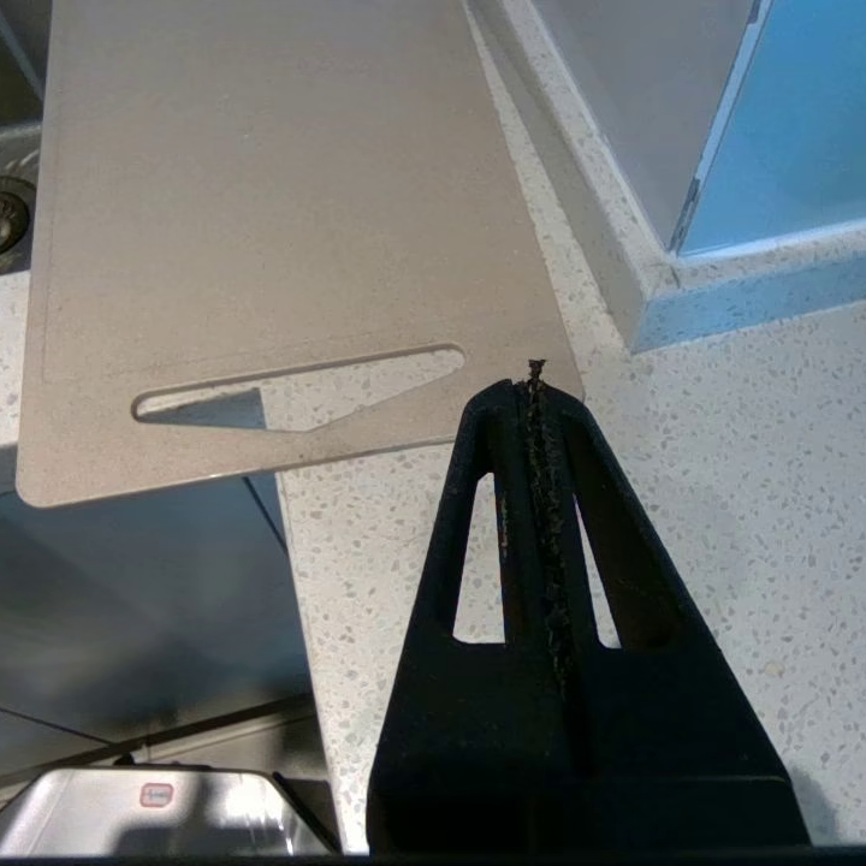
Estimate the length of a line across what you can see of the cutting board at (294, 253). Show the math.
Physical span: about 25.5 cm
Opposite edges: (34, 253), (540, 253)
Apparent span = 540 - 34 = 506 px
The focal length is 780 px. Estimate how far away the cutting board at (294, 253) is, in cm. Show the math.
Distance = focal length * physical span / apparent span = 780 * 25.5 / 506 = 39.3 cm
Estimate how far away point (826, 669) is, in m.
0.300
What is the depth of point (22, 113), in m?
0.740
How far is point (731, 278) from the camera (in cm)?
33.4
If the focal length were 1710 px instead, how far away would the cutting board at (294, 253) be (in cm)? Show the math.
Distance = focal length * physical span / apparent span = 1710 * 25.5 / 506 = 86.2 cm
